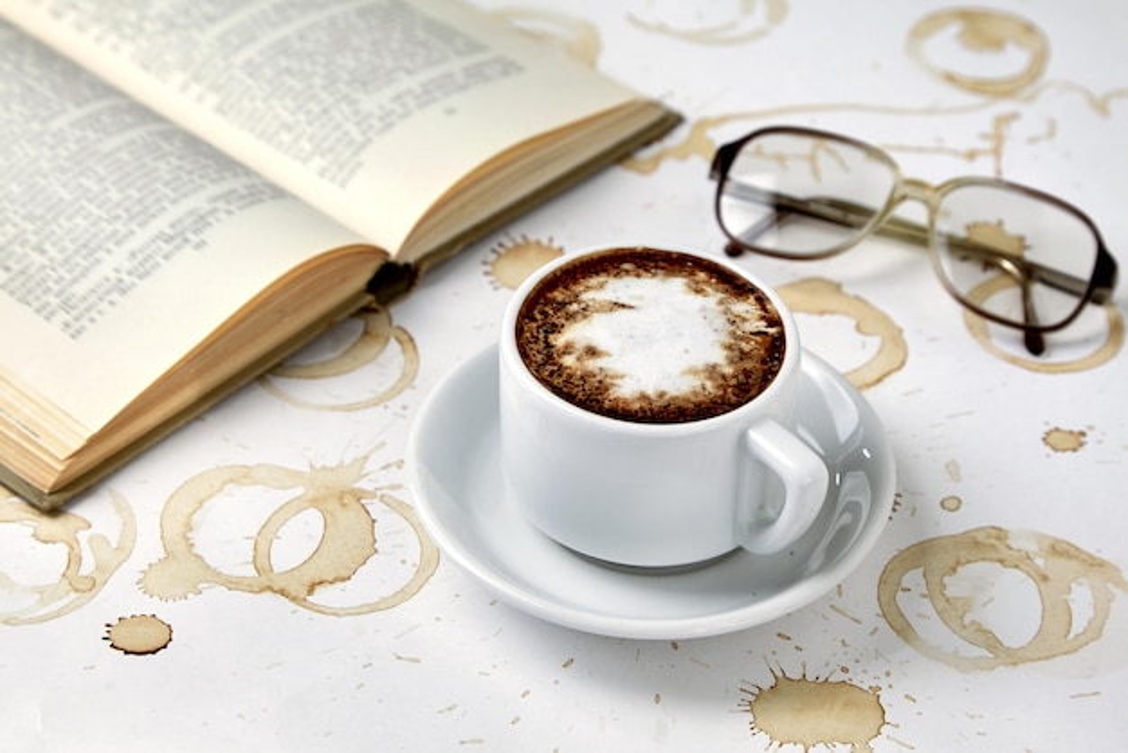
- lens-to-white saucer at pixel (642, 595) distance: 61.0 cm
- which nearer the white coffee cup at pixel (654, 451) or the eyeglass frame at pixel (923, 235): the white coffee cup
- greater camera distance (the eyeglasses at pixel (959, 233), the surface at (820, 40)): the surface at (820, 40)
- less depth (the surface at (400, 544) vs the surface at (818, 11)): the surface at (400, 544)
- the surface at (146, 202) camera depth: 71.8 cm
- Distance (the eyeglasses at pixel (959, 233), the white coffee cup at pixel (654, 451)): 21.4 cm
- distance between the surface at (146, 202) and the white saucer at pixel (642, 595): 22.6 cm
